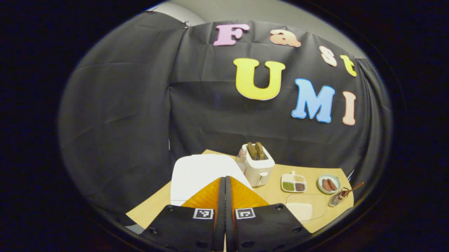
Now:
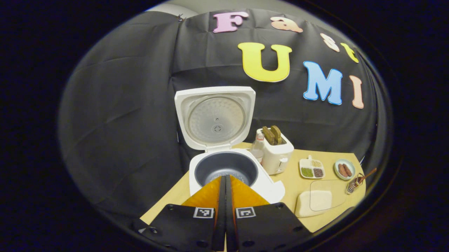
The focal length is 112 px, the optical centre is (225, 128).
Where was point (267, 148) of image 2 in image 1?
[249, 162]
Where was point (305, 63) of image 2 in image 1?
[297, 80]
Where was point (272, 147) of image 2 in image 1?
[253, 162]
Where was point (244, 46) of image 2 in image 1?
[239, 62]
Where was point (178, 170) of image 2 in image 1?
[165, 175]
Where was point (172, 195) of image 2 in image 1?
[157, 197]
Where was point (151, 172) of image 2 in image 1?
[140, 175]
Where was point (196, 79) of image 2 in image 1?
[192, 91]
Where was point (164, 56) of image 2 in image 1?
[165, 65]
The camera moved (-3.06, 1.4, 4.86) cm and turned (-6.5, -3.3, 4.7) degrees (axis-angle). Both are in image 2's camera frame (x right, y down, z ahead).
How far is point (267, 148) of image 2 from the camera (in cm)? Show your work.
Same point in image 1: (249, 162)
Lens distortion: too large to triangulate
Estimated depth ≈ 44.4 cm
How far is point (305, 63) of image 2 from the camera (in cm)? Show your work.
Same point in image 1: (297, 80)
Lens distortion: too large to triangulate
Estimated depth ≈ 45.5 cm
